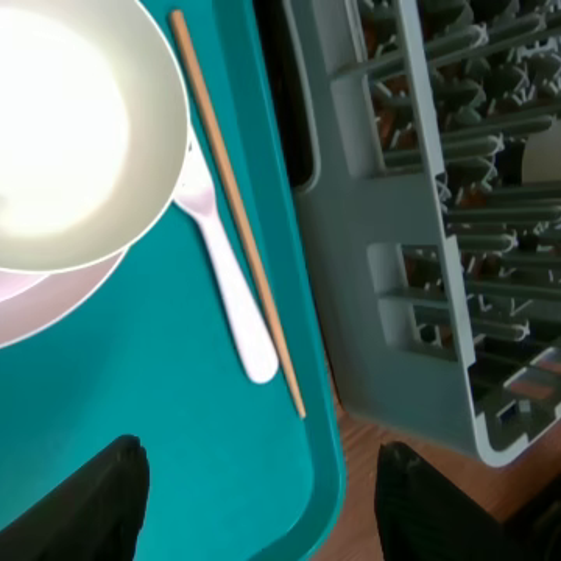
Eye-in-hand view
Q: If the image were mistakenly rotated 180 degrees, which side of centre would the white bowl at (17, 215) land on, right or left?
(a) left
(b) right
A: (b)
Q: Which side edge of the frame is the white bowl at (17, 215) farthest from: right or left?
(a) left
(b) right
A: (b)
